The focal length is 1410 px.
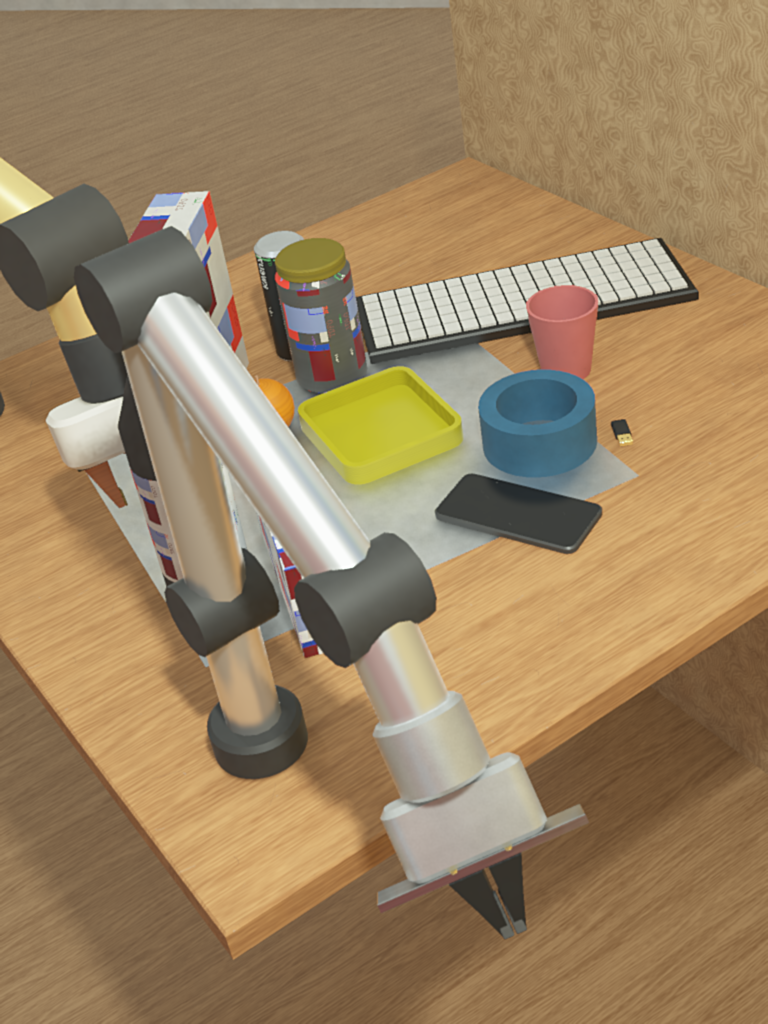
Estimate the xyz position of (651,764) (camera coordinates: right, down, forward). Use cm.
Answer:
(37.9, 35.8, 200.4)

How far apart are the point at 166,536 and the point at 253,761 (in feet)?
0.71

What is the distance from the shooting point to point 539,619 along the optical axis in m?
1.16

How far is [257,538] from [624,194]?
2.178 ft

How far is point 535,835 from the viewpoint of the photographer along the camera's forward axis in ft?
2.64

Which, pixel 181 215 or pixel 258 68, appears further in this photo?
pixel 258 68

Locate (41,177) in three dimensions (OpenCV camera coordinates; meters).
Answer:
(-0.961, -0.939, 3.968)

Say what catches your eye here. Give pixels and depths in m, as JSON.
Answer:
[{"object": "USB stick", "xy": [622, 432], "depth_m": 1.333}]

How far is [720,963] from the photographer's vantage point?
1.74 metres

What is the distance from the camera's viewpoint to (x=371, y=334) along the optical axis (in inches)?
60.04

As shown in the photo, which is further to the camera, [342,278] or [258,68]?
[258,68]

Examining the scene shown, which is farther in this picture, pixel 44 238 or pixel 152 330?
pixel 44 238

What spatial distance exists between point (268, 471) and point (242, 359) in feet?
2.42

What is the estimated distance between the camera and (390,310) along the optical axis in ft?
5.10

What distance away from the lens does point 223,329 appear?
1.45m

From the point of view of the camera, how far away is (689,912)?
1.80m

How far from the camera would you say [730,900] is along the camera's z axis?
1.81m

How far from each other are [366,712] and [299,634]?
0.291 feet
